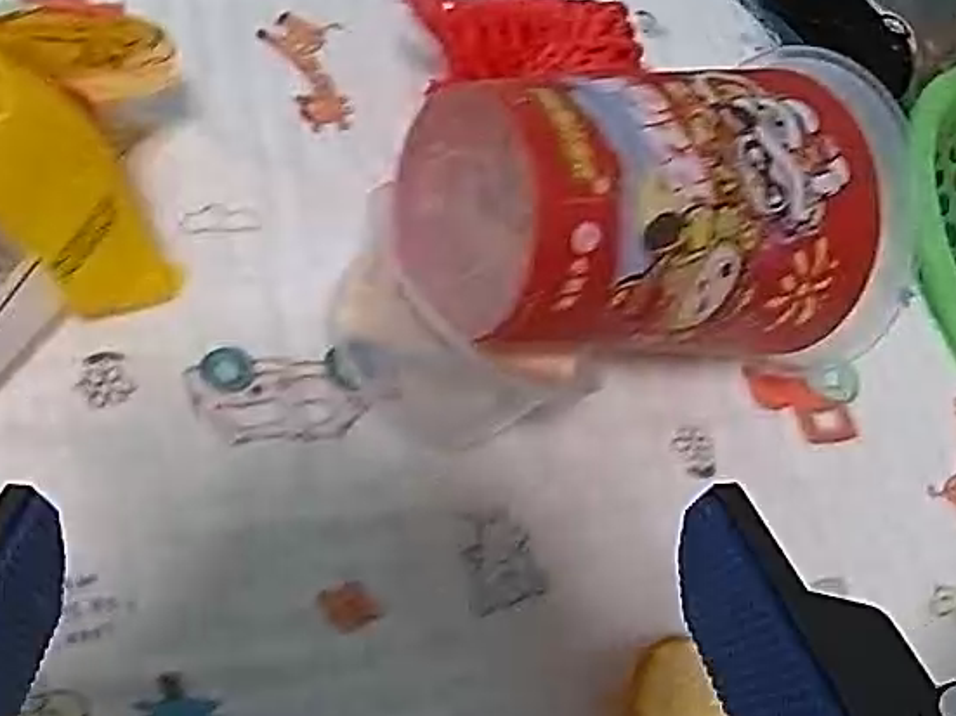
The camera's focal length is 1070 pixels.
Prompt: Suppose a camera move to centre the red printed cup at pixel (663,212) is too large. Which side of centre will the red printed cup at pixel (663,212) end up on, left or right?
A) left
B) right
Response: A

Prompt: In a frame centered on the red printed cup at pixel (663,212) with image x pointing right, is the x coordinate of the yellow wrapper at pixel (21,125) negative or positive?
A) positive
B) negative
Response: B

